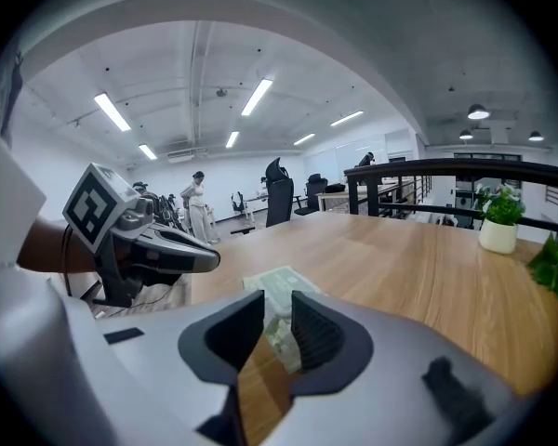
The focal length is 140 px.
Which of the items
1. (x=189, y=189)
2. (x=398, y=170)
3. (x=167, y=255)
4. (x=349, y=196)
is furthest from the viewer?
(x=189, y=189)

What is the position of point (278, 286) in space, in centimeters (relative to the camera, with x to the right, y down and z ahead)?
(-0.1, 9.3, 19.5)

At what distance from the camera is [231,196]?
5.598m

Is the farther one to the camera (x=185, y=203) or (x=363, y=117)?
(x=363, y=117)

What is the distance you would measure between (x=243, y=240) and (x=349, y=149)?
227.70 inches

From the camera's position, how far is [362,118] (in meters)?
3.873

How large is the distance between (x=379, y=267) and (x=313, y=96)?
506.8 centimetres

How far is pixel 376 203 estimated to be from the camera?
30.83 inches

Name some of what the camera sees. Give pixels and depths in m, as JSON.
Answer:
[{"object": "pack", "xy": [278, 282], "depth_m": 0.203}]

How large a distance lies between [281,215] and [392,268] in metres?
0.823

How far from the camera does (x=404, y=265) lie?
0.258 m

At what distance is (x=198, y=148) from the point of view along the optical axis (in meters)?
4.422

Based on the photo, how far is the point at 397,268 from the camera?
259 millimetres

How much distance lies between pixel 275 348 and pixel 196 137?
5.952m

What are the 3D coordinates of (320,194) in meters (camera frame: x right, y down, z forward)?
(0.652, -0.447, 2.141)

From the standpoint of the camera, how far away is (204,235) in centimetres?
296.9

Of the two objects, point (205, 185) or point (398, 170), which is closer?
point (398, 170)

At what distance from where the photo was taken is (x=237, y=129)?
4644 mm
